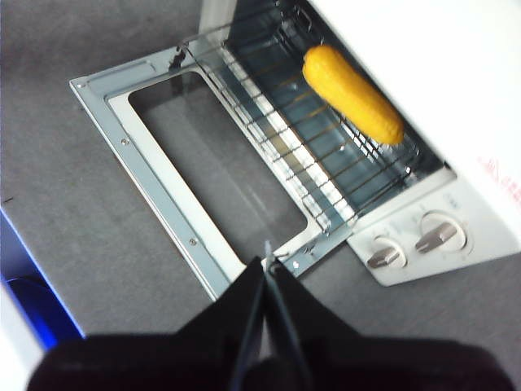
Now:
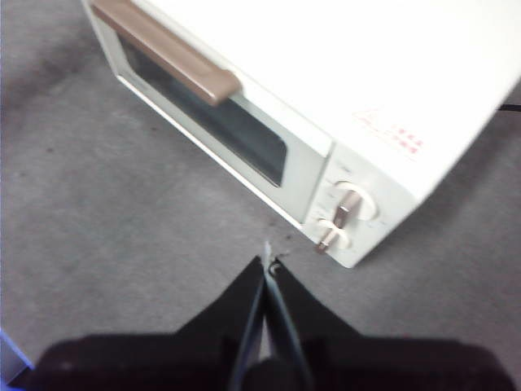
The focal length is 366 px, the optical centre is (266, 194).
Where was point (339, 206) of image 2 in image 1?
[436, 233]
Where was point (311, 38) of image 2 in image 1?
[448, 78]
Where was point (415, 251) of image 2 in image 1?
[434, 283]
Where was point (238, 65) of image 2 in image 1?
[385, 83]
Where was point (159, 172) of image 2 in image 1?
[220, 148]
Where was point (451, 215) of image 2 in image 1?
hidden
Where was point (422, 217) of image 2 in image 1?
hidden
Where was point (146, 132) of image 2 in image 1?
[215, 105]
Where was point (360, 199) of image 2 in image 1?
[455, 231]
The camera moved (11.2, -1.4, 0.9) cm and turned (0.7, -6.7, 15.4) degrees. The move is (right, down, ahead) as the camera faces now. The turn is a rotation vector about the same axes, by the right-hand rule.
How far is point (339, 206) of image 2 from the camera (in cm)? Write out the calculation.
In image 1: (436, 233)
Lens distortion: small
With the camera's turn undone = (436, 233) rotated by (-0.7, 6.7, -15.4) degrees = (496, 185)
Shift in x = 496 - 339 = 157 px
Pixels from centre = 496 - 266 = 230 px
Depth = (focal length * move right - pixels from centre * move ahead) / shift = (366 * 11.2 - 230 * 0.9) / 157 = (4099.2 - 207) / 157 = 3892.2 / 157 = 24.8 cm
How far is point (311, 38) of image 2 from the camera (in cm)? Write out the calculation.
In image 1: (448, 78)
Lens distortion: small
With the camera's turn undone = (448, 78) rotated by (-0.7, 6.7, -15.4) degrees = (463, 23)
Shift in x = 463 - 311 = 152 px
Pixels from centre = 463 - 266 = 197 px
Depth = (focal length * move right - pixels from centre * move ahead) / shift = (366 * 11.2 - 197 * 0.9) / 152 = (4099.2 - 177.3) / 152 = 3921.9 / 152 = 25.8 cm
